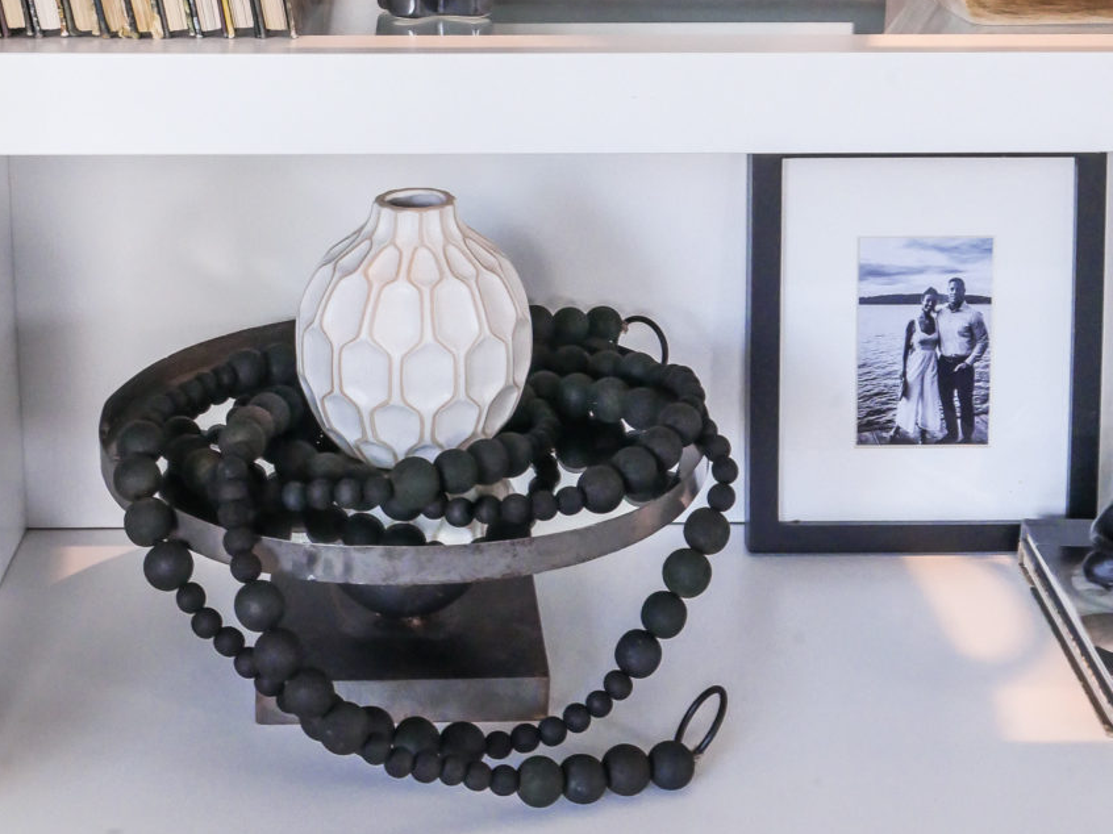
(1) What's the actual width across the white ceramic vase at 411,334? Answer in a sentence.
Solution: It measures about 0.13 m.
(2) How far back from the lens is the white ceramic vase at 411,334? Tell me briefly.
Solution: 1.36 m, roughly.
